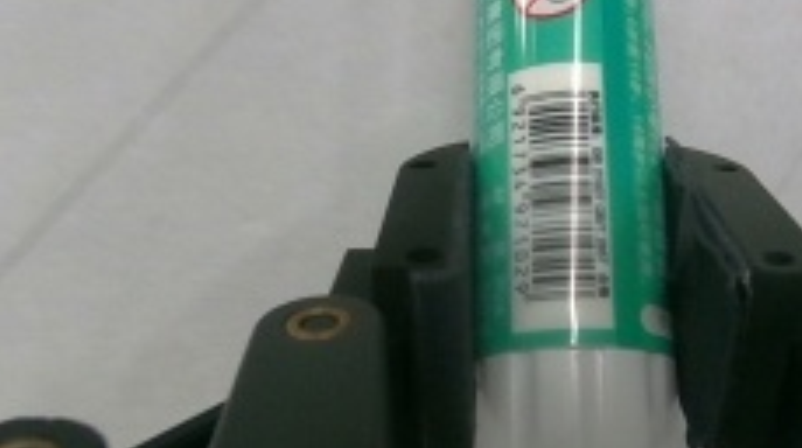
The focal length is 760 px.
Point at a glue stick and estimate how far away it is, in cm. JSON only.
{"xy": [579, 421], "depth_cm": 7.8}
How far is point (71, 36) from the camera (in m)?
0.125
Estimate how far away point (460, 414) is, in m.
0.077
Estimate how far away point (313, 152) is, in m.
0.126
